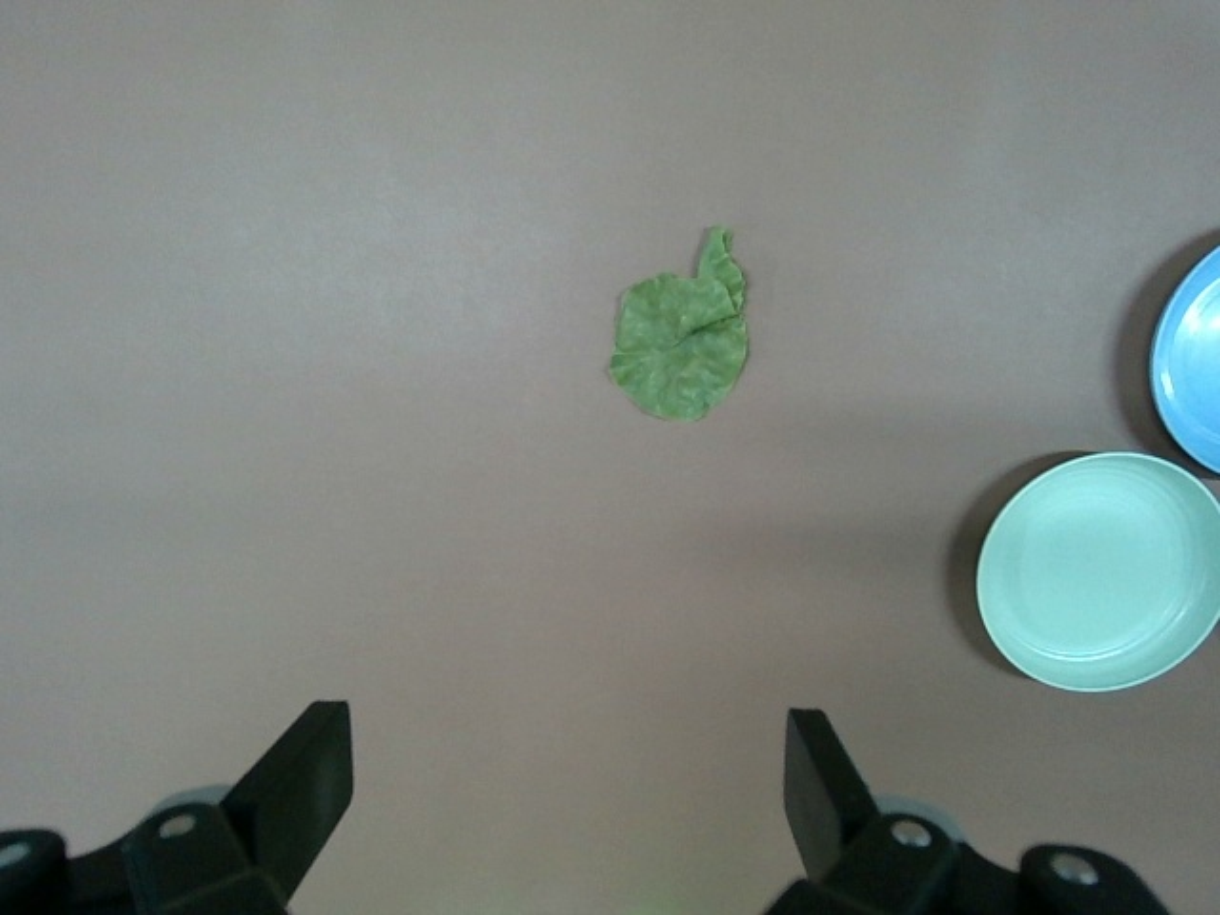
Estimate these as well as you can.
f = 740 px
quick one: in the image, would the blue plate @ (1188, 332) go down or up to get to the mint green plate @ (1098, 563)?
[a] down [b] up
Answer: [a] down
With the blue plate @ (1188, 332) as the goal, is the required motion of the leaf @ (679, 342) to the left or to the right in the image?
[a] right [b] left
Answer: [a] right
To get to the leaf in this view, which way must the mint green plate @ (1098, 563) slide, left or right?
[a] left [b] right
Answer: [a] left
Measured from the mint green plate @ (1098, 563), is the leaf up or down in the camera frame?
[a] up [b] down
Answer: [a] up
